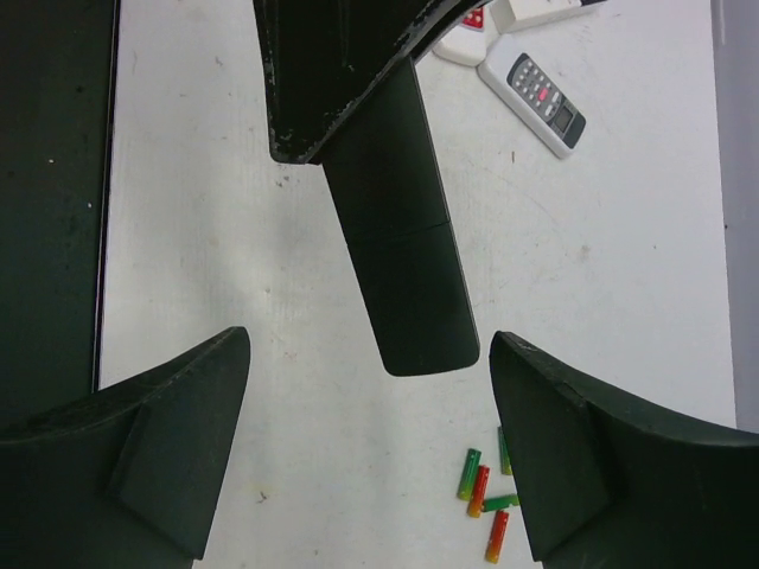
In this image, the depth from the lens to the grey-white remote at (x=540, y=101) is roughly 46 cm.
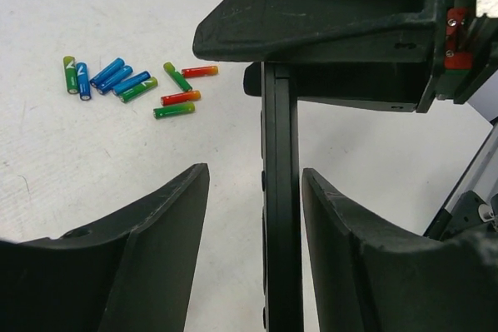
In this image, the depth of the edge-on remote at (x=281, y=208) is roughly 11 cm.
